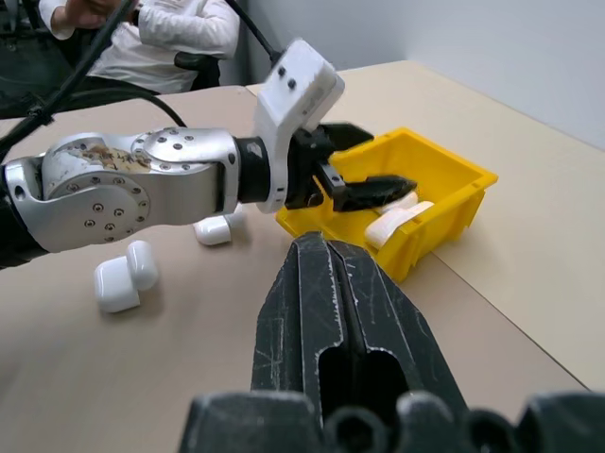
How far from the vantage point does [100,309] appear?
0.289m

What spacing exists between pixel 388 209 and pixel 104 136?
0.247 m

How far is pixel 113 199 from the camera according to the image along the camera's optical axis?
0.210 m

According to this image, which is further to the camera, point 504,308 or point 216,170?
point 504,308

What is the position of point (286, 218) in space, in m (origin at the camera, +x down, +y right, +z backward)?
(-0.006, -0.011, -0.332)

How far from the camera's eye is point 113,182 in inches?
8.08

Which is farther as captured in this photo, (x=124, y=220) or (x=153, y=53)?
(x=153, y=53)

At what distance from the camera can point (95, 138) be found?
214mm

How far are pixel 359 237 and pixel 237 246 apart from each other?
117mm

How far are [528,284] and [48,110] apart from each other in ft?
1.283

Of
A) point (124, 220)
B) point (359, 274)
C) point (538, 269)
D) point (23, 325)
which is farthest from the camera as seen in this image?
point (538, 269)

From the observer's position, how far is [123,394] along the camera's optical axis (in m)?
0.241

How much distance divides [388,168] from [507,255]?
14.6cm

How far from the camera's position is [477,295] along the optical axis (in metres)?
0.320

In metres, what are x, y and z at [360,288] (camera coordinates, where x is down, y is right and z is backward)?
(0.012, 0.011, -0.069)

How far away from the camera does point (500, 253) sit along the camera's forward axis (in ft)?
1.182

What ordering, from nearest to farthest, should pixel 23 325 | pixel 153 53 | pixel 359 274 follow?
1. pixel 359 274
2. pixel 23 325
3. pixel 153 53

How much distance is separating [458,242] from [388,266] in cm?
12.4

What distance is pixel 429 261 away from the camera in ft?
1.133

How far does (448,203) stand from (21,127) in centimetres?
29.8

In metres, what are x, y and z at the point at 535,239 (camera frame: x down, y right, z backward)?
(0.015, 0.241, -0.378)

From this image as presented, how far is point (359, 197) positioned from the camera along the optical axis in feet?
0.937

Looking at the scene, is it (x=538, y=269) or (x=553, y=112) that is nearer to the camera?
(x=538, y=269)
